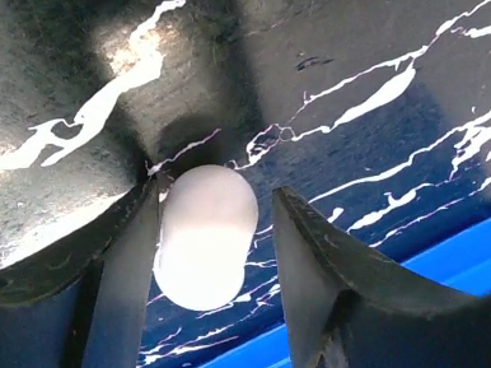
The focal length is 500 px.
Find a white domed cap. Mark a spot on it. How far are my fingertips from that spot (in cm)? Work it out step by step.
Where the fingertips would meet: at (211, 191), depth ≈ 14.9 cm
White domed cap: at (209, 208), depth ≈ 13.6 cm
Ahead = object depth − fingertip depth = 13.6 − 14.9 = -1.3 cm
Right of the fingertips ≈ 0.0 cm
Down from the fingertips ≈ 0.3 cm
Distance = √(ahead² + right² + down²) = √((-1.3)² + 0.0² + 0.3²) = 1.3 cm
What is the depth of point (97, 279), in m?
0.074
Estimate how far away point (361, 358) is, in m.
0.060
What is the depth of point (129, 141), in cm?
13.2
